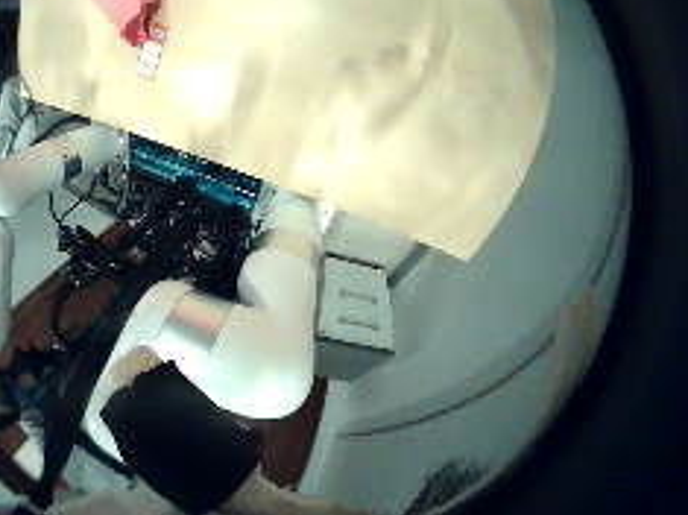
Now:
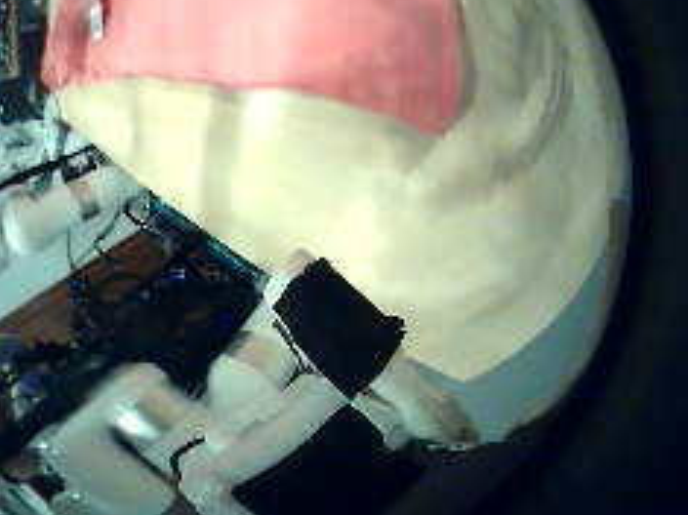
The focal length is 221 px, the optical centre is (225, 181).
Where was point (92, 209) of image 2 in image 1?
[74, 166]
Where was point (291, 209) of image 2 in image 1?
[286, 103]
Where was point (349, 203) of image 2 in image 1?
[332, 85]
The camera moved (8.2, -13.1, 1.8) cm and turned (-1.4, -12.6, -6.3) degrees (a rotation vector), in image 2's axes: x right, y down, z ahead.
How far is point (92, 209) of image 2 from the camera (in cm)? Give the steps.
In image 1: (74, 166)
Lens distortion: too large to triangulate
Estimated depth ~ 43.1 cm
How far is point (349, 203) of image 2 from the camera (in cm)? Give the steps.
In image 1: (332, 85)
Lens distortion: too large to triangulate
Estimated depth ~ 19.4 cm
